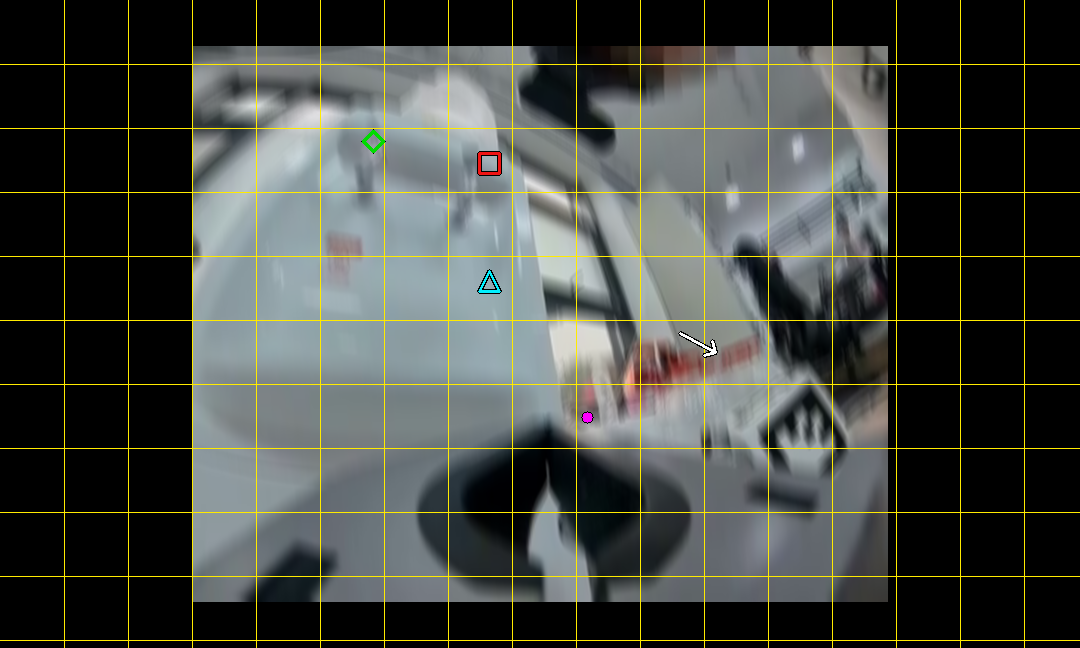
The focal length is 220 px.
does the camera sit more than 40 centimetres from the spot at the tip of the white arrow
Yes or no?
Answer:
yes
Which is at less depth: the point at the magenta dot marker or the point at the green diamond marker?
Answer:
the point at the green diamond marker
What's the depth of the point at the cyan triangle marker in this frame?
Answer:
23.2 centimetres
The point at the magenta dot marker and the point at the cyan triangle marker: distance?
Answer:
85.7 centimetres
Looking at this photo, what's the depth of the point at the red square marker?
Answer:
27.3 centimetres
